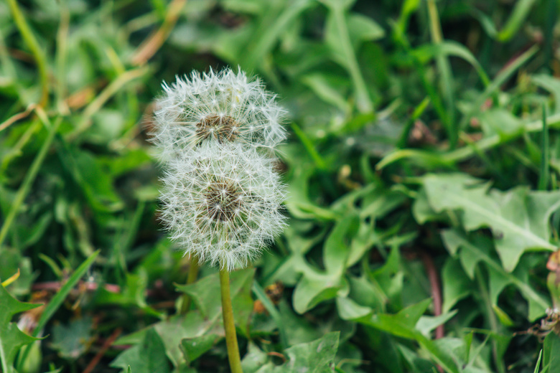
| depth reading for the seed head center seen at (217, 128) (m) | 0.180 |
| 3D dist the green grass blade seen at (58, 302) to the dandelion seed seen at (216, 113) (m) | 0.098 |
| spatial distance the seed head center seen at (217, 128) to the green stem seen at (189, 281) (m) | 0.062 |
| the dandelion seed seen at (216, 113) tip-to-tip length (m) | 0.044 |
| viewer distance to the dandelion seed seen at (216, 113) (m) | 0.181 |
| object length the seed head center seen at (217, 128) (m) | 0.014 |
